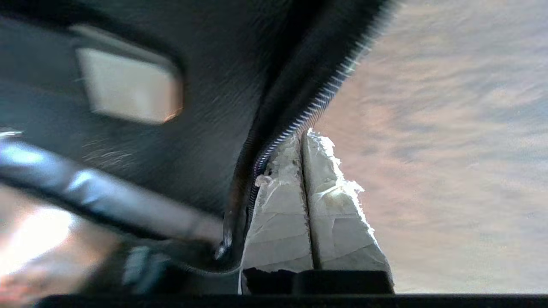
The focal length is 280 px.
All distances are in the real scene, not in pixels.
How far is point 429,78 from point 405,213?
0.185 meters

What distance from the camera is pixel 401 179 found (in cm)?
30.2

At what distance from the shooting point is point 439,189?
29.6 cm

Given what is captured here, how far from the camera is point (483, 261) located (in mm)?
362

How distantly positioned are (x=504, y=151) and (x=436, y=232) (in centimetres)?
14.4

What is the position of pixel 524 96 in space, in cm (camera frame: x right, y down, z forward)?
(19.1, -4.6, 20.6)

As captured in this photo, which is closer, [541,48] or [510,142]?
[541,48]

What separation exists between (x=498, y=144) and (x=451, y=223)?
12.7 centimetres

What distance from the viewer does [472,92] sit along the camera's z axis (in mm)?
215

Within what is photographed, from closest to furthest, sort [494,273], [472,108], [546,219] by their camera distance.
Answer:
[472,108] < [546,219] < [494,273]

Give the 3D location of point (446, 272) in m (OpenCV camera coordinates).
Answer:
(0.257, 0.174, 0.405)

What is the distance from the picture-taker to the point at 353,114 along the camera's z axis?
258mm

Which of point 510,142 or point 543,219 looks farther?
point 543,219

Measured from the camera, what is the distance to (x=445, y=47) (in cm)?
19.8

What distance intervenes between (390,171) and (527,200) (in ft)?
0.443

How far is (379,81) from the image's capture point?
230 millimetres

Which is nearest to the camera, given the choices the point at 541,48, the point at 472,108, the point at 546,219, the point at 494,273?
the point at 541,48

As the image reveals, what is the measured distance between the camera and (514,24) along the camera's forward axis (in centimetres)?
17.7

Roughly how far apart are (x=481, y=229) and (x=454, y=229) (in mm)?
28

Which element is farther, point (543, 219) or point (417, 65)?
point (543, 219)

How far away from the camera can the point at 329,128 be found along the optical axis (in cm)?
27.7

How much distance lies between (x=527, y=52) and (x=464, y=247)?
0.861 feet

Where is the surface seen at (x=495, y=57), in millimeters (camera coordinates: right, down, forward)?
(158, -70, 193)
